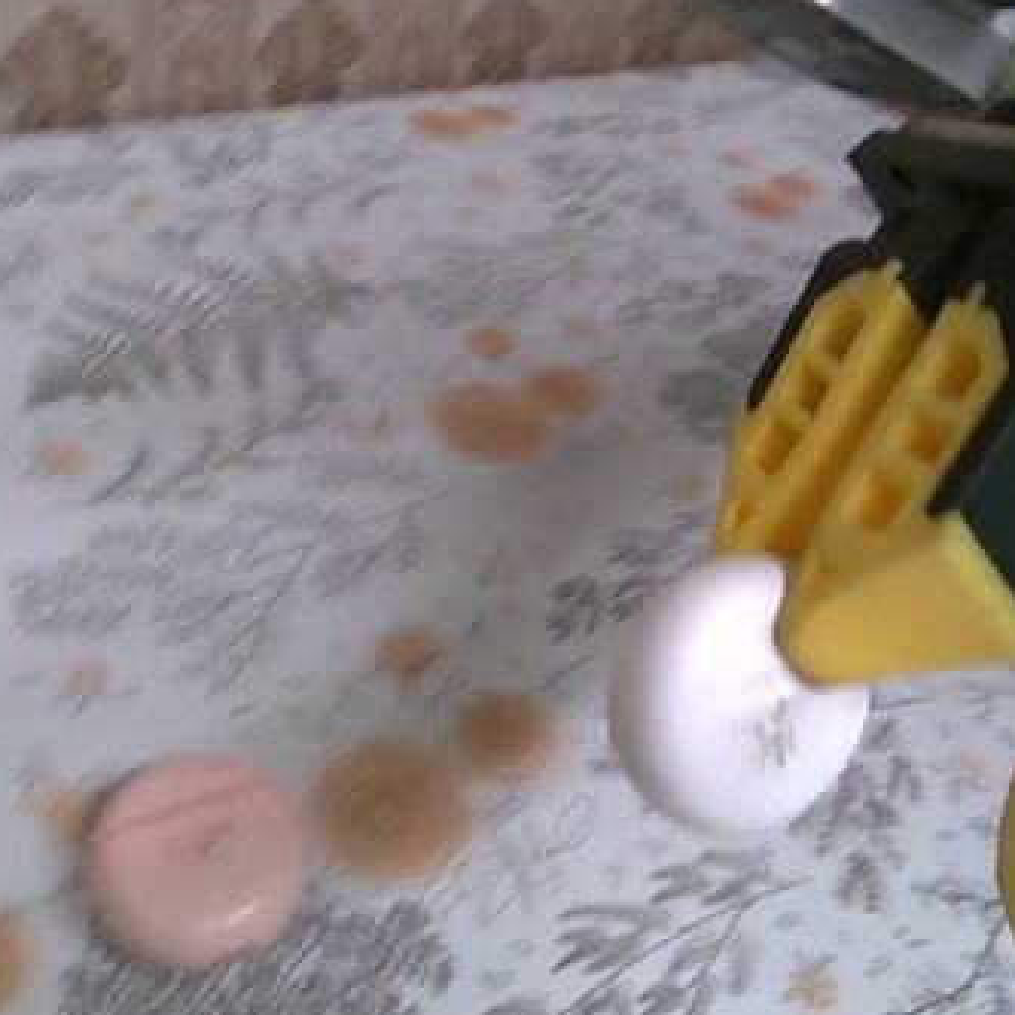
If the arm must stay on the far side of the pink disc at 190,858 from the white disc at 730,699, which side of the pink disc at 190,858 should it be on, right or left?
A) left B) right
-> A
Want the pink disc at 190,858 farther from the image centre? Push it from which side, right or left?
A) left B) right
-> B
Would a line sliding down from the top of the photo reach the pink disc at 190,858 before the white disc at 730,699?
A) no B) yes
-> A
